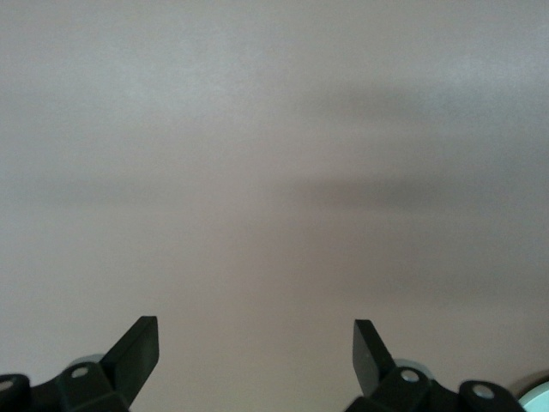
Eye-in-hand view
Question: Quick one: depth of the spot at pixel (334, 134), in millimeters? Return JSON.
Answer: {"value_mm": 394}

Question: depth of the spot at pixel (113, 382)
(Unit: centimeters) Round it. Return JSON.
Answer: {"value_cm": 11}

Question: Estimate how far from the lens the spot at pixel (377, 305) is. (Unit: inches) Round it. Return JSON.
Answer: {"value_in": 18}

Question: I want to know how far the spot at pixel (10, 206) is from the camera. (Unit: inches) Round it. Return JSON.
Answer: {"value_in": 17}

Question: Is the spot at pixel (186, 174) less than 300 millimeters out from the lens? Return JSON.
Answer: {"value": false}

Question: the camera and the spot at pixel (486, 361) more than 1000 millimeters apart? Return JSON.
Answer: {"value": false}

